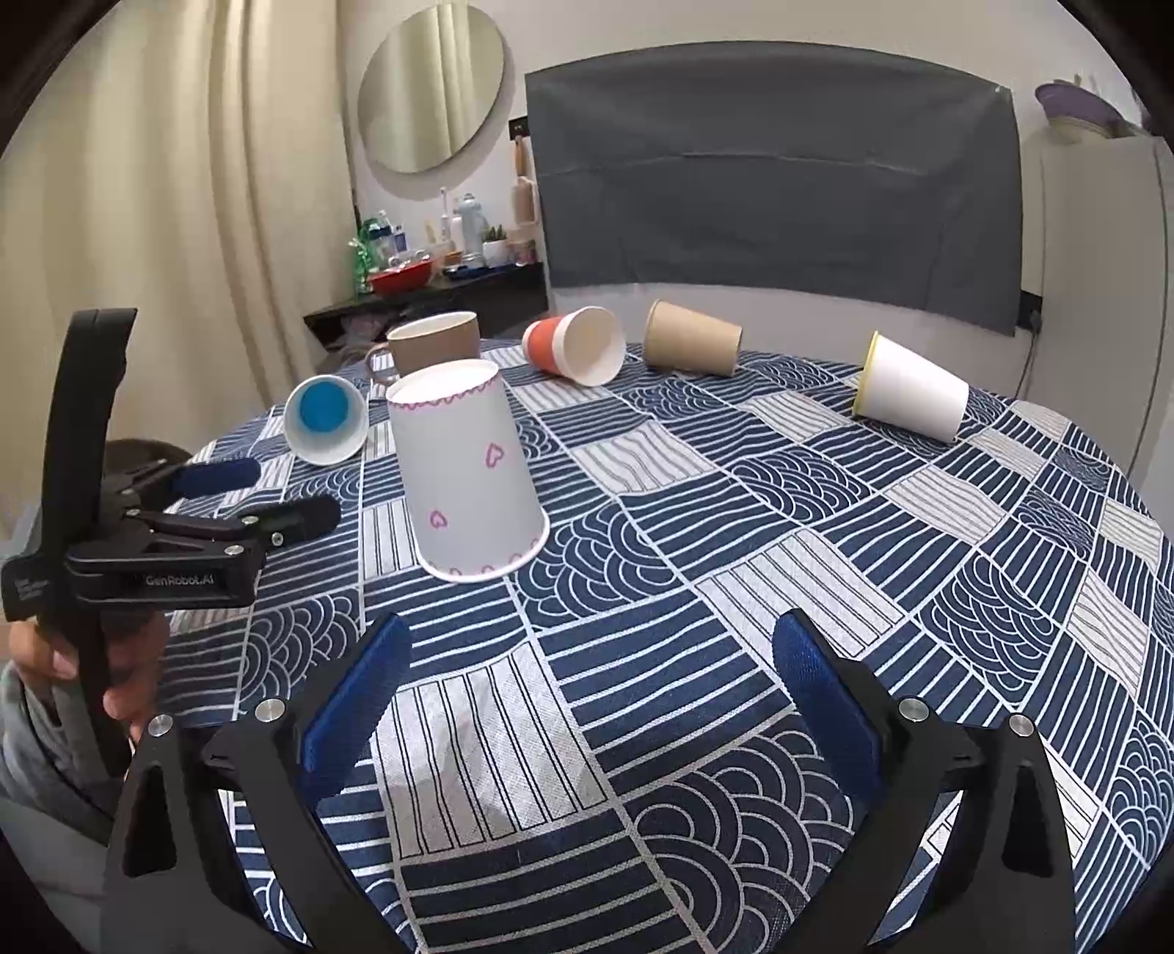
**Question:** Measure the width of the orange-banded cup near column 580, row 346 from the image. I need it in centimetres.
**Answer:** About 9.4 cm, judging by the image.

